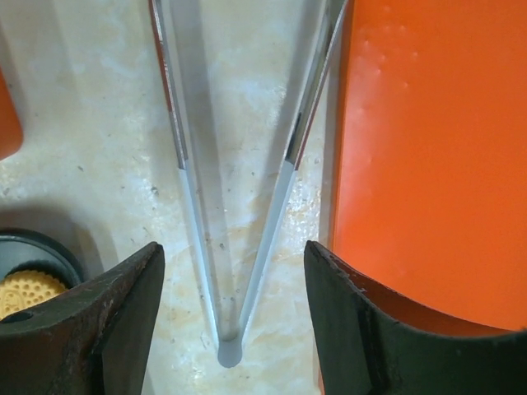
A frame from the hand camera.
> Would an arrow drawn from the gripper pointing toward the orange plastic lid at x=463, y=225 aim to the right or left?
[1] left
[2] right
[2]
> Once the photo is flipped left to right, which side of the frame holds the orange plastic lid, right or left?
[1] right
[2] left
[2]
